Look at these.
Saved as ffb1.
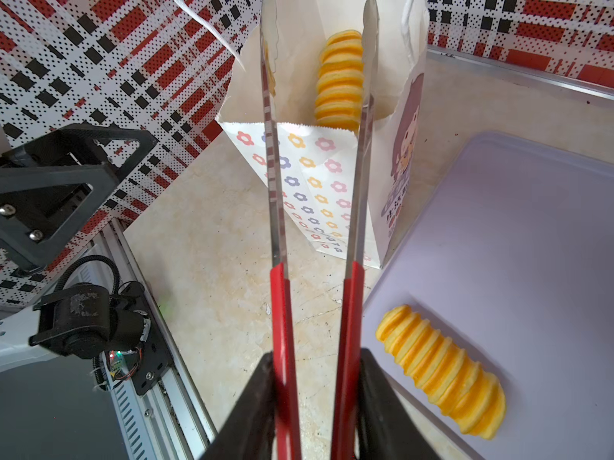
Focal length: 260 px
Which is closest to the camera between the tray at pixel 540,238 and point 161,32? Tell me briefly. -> The tray at pixel 540,238 is nearer.
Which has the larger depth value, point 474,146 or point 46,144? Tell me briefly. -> It would be point 474,146.
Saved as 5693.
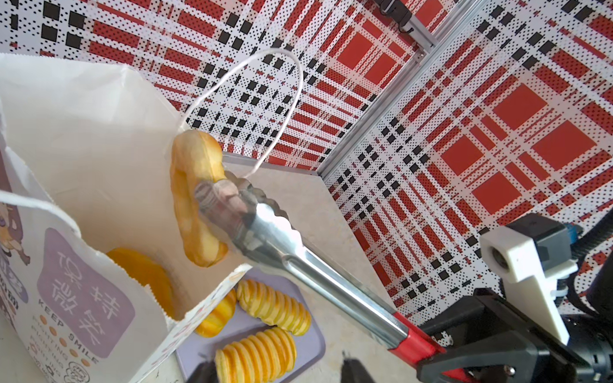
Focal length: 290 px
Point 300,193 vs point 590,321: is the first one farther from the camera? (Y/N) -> Y
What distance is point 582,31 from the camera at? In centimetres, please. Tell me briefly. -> It's roughly 65 cm from the lens.
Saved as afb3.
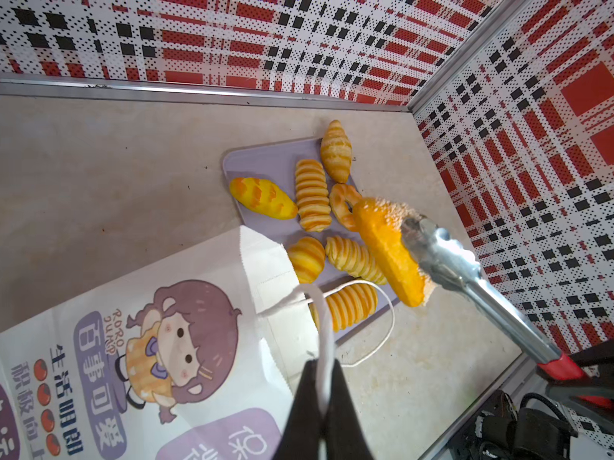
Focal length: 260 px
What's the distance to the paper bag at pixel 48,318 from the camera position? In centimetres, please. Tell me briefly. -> Around 21 cm.
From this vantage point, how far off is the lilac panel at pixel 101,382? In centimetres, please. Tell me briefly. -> The depth is 19 cm.
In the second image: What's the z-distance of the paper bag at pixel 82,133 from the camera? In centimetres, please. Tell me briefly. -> Estimated at 28 cm.
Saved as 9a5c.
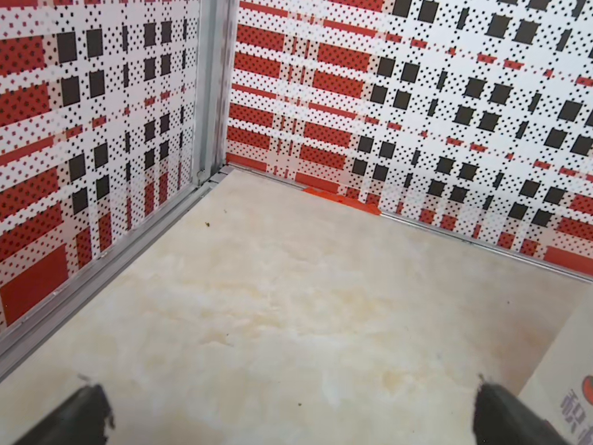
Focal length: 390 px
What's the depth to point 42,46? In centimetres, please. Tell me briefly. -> It's roughly 28 cm from the lens.
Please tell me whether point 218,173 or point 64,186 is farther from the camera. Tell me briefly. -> That would be point 218,173.
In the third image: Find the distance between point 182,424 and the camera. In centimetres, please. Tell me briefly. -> Approximately 17 cm.
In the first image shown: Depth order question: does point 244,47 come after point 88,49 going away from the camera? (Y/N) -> N
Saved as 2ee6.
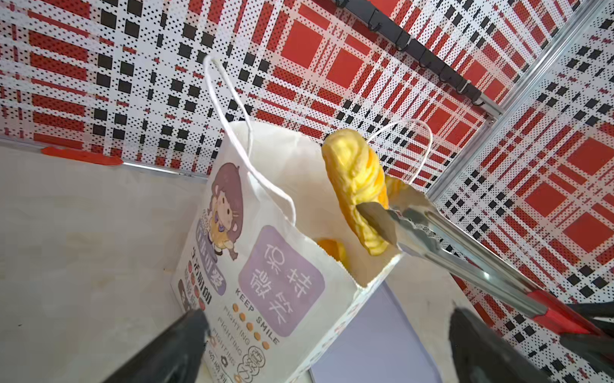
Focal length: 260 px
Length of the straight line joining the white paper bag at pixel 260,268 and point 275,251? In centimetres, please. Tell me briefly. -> I get 3 cm.
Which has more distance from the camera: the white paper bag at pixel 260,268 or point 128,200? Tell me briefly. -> Looks like point 128,200.
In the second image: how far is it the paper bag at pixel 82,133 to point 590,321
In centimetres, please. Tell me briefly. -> Straight line: 49 cm.
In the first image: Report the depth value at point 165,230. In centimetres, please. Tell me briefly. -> It's 58 cm away.
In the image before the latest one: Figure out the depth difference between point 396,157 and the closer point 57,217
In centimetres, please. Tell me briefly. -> Looks like 18 cm.
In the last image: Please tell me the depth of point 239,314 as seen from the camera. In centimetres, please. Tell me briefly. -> Its depth is about 28 cm.
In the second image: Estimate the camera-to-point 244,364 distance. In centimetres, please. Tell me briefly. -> I'd say 39 cm.
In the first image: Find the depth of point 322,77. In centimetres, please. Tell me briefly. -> The camera is 29 cm from point 322,77.
